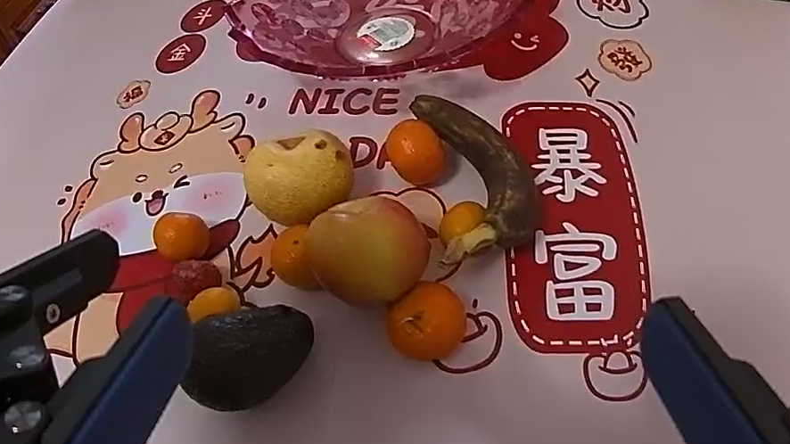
Hey, can you tell me if the apple at [366, 247] is wider than 11 centimeters? Return a boolean.
False
Could you work out how the banana at [510, 219] must move to reach the apple at [366, 247], in terms of the camera's left/right, up/down and forward/back? Roughly is fine.
Left 8 centimeters, down 1 centimeter and back 4 centimeters
Horizontal direction for moving the apple at [366, 247] to the avocado at [247, 352]? (left/right)
Left
To get to the avocado at [247, 352], what vertical direction in the photo does the apple at [366, 247] need to move in?
Down
